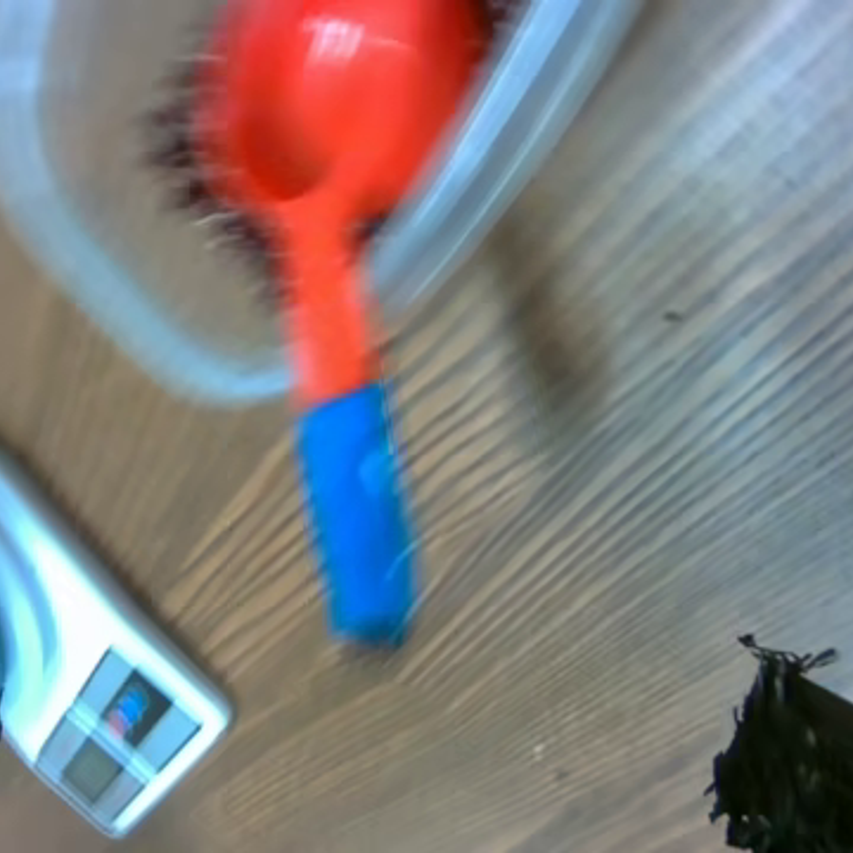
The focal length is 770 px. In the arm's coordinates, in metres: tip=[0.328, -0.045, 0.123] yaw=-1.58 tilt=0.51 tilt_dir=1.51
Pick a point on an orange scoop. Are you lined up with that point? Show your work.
Orange scoop: at (344, 72)
Where the gripper would land: (629, 373)
Error right in the image: about -0.055 m
Error up in the image: about 0.073 m
Image right, in the arm's axes = (cos(yaw), sin(yaw)) = (cos(-1.58), sin(-1.58)) = (-0.009, -1.000)
Image up, in the arm's axes = (-sin(yaw), cos(yaw)) = (1.000, -0.009)
Move = error right * image right + error up * image up = -0.055 * (-0.009, -1.000) + 0.073 * (1.000, -0.009) = (0.073, 0.054) m
Target = tip + move = (0.328, -0.045) + (0.073, 0.054) = (0.401, 0.009) m
Distance to move = sqrt(0.073^2 + 0.054^2) = 0.091 m
Lined up (within 0.02 m)? 0.091 >= 0.02, so no
